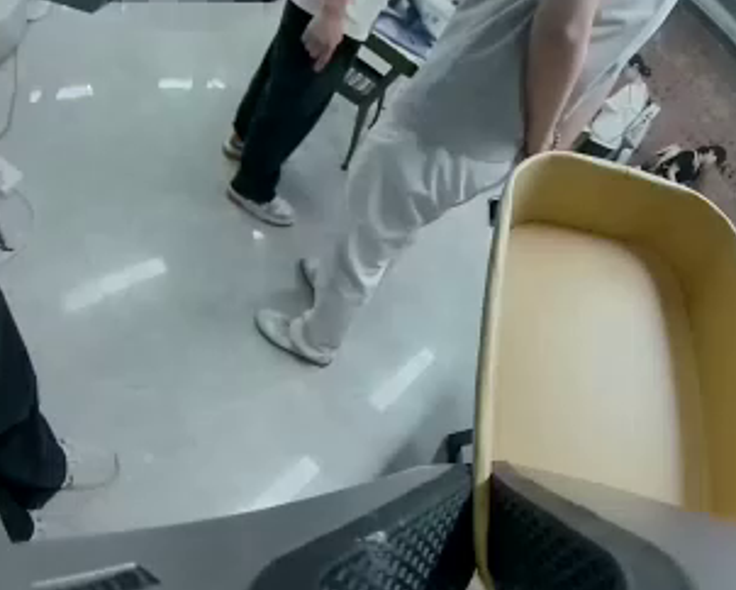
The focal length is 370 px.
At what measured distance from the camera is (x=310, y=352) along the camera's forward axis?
4.777 feet

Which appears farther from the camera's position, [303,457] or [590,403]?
[303,457]

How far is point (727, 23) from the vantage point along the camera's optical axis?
233.6 cm

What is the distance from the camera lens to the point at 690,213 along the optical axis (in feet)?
0.425

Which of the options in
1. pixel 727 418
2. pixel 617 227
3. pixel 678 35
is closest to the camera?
pixel 727 418

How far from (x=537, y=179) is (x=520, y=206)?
0.049 feet

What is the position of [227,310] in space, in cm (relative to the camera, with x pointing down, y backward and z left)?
(6.3, -148.6, 55.2)

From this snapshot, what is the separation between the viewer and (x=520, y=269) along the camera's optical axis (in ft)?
0.504

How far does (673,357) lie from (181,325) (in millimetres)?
1500

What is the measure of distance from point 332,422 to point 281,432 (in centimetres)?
19.9

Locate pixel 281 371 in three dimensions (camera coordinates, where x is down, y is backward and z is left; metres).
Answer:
(0.292, -1.456, 0.337)

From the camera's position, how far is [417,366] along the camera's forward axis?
5.663ft

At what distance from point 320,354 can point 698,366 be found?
1393 millimetres

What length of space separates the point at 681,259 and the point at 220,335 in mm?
1479

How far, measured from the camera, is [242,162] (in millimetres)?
1603

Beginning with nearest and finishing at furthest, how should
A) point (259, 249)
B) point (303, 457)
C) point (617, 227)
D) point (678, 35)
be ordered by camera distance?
1. point (617, 227)
2. point (303, 457)
3. point (259, 249)
4. point (678, 35)

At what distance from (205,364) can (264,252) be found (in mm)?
563

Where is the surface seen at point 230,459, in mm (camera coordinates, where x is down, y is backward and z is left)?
(544, -1225, 481)

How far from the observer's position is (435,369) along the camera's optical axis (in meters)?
1.766

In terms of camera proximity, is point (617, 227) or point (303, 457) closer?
point (617, 227)

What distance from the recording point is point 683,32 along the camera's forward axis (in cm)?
285.6

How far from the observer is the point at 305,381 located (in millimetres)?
1474
